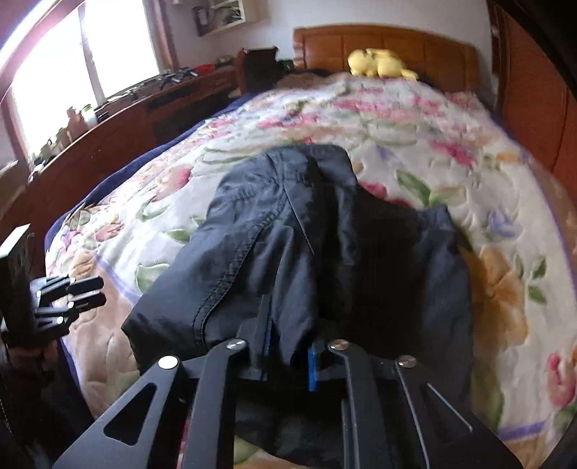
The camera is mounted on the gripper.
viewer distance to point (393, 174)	14.3in.
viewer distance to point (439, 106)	26.6in.
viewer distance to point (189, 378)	2.5in.
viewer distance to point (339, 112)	25.4in.
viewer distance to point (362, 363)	2.6in.
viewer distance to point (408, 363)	2.5in.
